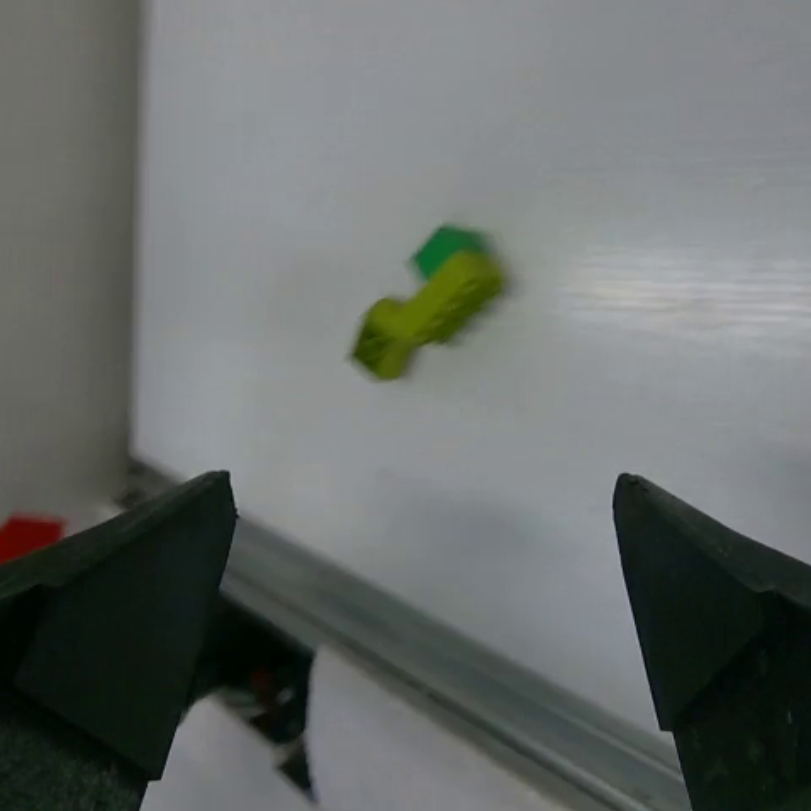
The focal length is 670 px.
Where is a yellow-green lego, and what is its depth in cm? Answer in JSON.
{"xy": [382, 352], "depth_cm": 43.3}
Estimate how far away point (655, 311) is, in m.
0.329
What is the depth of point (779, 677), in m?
0.074
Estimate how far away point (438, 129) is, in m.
0.413
